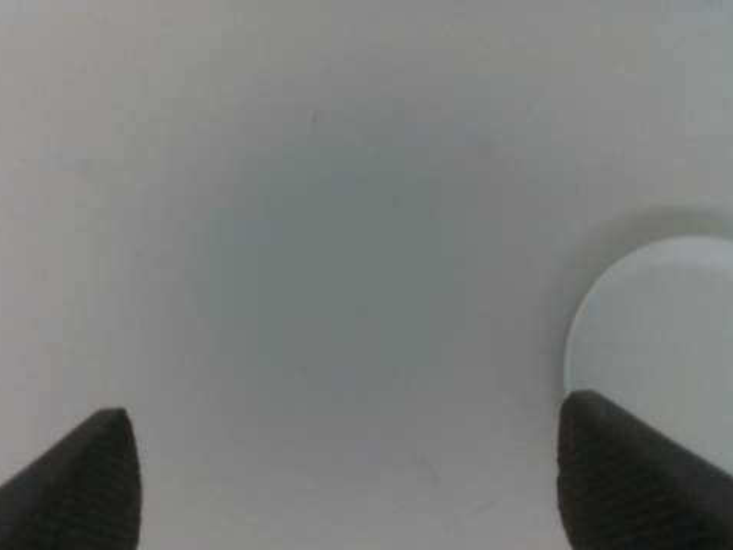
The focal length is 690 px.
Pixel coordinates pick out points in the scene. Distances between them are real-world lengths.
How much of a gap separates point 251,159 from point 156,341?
13.7 cm

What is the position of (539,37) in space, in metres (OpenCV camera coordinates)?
(0.131, -0.180, 0.533)

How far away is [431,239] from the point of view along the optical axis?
0.46 meters

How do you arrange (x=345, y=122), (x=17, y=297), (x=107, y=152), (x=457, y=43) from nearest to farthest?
(x=17, y=297) < (x=107, y=152) < (x=345, y=122) < (x=457, y=43)

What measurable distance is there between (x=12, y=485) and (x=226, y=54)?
1.438 feet

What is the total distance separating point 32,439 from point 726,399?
1.395ft

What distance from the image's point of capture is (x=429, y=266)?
45.6 cm

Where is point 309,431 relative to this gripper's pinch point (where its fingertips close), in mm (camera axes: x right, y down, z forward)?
(-32, 61, 287)

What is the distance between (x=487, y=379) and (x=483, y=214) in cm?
11.3

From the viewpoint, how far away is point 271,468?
0.40m

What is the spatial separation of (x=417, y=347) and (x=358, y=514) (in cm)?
10.6

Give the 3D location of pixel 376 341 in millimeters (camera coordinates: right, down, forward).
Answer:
(6, 42, 433)

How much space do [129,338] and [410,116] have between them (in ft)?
0.80

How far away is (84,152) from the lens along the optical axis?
0.44 metres

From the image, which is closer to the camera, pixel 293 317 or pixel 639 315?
pixel 293 317

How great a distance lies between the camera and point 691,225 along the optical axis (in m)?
0.50

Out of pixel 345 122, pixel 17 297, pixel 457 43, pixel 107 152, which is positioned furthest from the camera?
pixel 457 43

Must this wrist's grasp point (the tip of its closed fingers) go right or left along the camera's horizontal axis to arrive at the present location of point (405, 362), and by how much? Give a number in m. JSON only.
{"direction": "right", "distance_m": 0.026}

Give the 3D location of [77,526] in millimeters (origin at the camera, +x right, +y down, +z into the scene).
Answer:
(-39, 34, 92)

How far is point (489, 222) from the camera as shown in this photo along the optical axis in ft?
1.56

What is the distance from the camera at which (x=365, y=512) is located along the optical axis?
15.65 inches

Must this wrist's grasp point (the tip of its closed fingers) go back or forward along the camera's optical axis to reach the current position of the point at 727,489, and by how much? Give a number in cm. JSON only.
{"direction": "back", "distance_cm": 3.2}

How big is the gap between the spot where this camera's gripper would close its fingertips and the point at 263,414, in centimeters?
29.6

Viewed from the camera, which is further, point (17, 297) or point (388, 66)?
point (388, 66)

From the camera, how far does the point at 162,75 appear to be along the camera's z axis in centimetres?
47.0

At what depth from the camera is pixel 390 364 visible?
1.410 feet

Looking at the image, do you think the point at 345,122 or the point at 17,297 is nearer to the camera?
the point at 17,297
